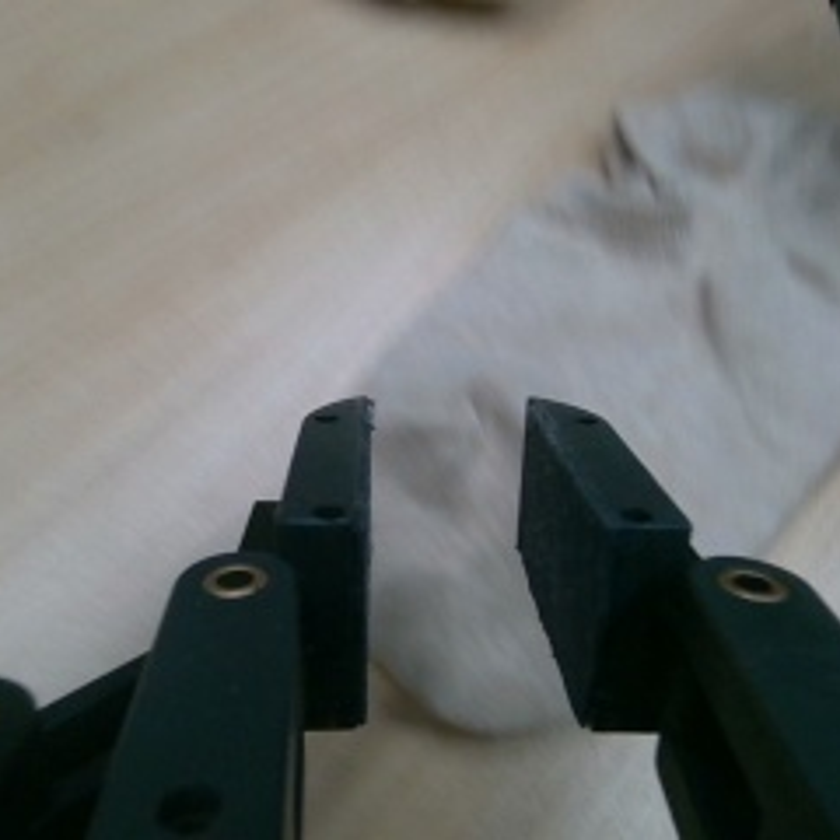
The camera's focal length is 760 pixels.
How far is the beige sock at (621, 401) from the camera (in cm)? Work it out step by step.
Real size ≈ 8.5 cm
Endpoints: (480, 259), (764, 544)
Size in pixels = √((764 − 480)² + (544 − 259)²) = 402 px
Depth = focal length × real size / size in pixels = 760 × 8.5 / 402 = 16.1 cm
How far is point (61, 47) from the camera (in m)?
0.209
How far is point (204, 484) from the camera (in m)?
0.145
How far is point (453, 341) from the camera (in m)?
0.165
